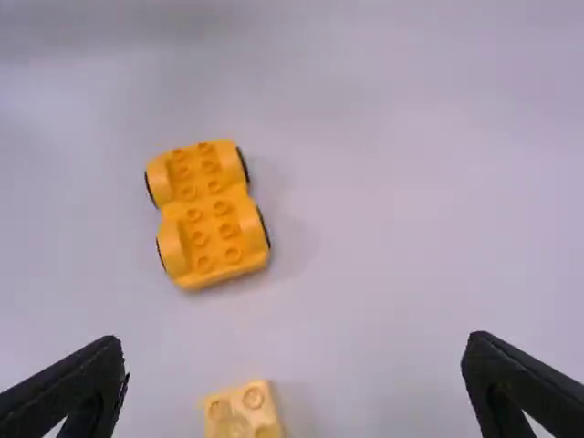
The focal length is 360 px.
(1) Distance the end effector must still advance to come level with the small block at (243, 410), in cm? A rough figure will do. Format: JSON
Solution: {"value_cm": 4}
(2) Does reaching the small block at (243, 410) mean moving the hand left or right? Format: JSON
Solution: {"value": "left"}
